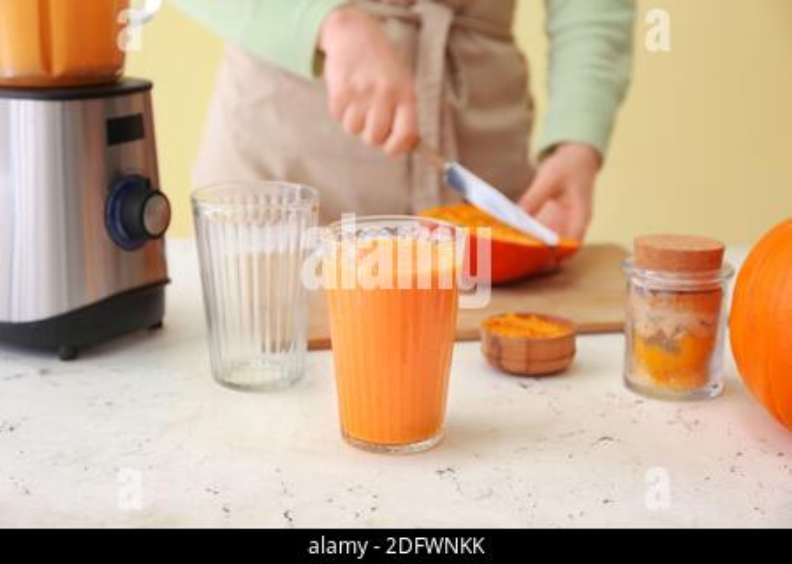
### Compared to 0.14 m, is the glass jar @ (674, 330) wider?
nope

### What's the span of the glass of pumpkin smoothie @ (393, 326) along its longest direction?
about 0.140 m

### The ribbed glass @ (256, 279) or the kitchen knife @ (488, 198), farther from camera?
the kitchen knife

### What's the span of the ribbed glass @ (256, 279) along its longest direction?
about 0.139 m

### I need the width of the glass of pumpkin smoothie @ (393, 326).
about 0.073 m

